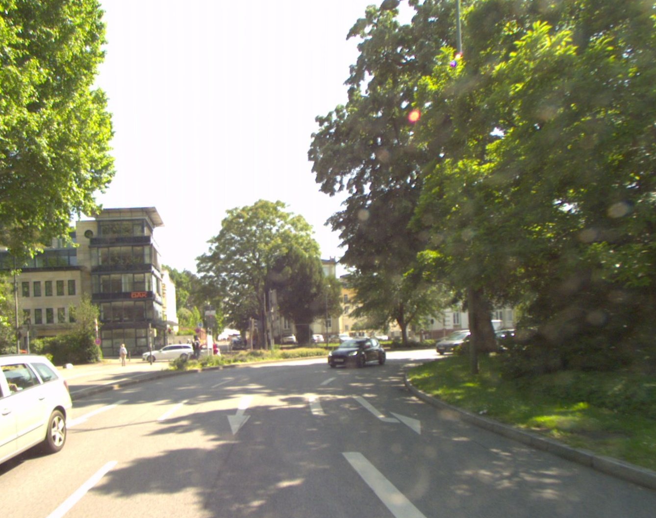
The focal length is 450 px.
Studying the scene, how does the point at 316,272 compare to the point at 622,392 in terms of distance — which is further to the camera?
the point at 316,272

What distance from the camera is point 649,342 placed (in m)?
10.0

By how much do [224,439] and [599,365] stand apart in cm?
780

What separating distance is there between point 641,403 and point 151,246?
52.2 metres

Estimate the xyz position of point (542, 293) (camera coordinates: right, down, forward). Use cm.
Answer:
(746, 140, 1775)

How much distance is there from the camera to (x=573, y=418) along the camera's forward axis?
7625 mm

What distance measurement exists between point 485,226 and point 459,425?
12.5ft

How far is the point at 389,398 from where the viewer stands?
1214 centimetres

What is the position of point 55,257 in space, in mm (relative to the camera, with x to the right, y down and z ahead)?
(-34580, -781, 52503)

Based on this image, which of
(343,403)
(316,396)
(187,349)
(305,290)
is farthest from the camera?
(305,290)

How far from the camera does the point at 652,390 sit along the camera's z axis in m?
7.90

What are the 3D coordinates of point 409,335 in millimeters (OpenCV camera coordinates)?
(9856, 9695, 58107)

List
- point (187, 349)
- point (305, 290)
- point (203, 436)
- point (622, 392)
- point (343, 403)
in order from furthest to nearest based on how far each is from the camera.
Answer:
point (305, 290) > point (187, 349) > point (343, 403) > point (622, 392) > point (203, 436)

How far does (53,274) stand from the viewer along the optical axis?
162 ft

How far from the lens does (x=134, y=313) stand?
58418mm

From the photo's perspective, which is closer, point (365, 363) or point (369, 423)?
point (369, 423)

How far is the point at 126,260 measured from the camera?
189 feet

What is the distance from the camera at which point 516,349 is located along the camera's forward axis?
1125 centimetres

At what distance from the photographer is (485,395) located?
1058 centimetres

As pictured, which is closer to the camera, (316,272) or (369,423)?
(369,423)

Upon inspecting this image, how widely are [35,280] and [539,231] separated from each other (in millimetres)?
55549

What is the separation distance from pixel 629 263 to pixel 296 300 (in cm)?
4500

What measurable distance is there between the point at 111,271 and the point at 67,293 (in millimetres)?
5953
